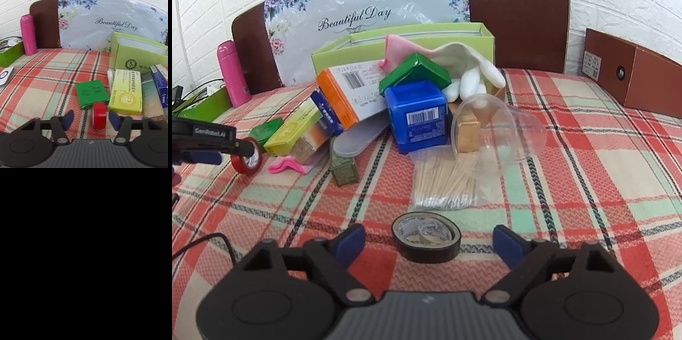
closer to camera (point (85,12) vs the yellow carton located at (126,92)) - The yellow carton located at (126,92)
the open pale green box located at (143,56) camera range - 23.0 centimetres
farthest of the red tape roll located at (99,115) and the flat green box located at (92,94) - The flat green box
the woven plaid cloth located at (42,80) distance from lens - 25.5 centimetres
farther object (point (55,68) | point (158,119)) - Point (55,68)
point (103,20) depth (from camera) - 32.4 centimetres
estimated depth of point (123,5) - 26.4 centimetres
